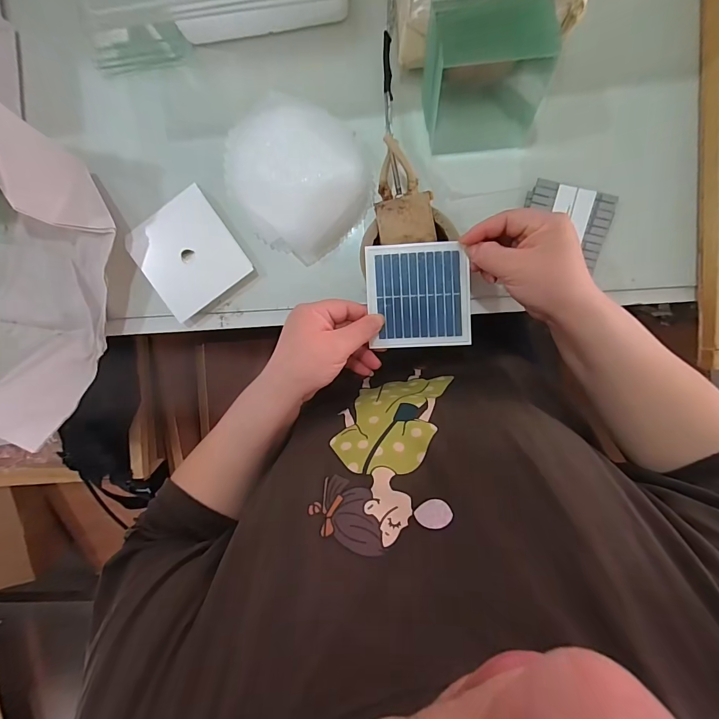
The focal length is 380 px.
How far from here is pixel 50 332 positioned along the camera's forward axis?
408 mm

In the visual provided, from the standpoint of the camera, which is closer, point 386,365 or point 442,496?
point 442,496

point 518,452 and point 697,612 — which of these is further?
point 518,452

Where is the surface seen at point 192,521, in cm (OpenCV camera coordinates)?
(-15.0, 14.5, 34.1)

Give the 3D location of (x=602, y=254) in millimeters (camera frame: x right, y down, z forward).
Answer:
(241, -104, 377)

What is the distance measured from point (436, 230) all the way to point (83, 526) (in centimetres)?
118.5

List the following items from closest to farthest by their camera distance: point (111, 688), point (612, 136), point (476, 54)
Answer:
point (111, 688) < point (476, 54) < point (612, 136)

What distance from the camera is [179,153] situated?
1.301 feet

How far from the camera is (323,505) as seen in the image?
26.2cm

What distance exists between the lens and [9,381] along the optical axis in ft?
1.200

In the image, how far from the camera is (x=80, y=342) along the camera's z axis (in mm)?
398

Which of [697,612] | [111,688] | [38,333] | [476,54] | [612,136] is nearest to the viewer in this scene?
[697,612]

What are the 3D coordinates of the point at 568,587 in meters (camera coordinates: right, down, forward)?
(0.108, 0.118, 0.197)

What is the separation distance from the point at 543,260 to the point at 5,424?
1.650ft

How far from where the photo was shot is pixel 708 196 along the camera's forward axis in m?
0.357

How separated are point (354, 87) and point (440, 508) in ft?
1.293

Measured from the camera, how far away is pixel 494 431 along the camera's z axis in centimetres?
28.8

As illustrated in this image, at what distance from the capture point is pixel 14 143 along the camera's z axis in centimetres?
32.8

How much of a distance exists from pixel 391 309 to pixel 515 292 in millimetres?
109

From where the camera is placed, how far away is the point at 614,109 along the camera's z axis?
0.371 metres

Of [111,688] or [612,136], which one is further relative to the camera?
[612,136]

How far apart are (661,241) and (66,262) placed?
0.606 meters

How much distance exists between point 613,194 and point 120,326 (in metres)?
0.528
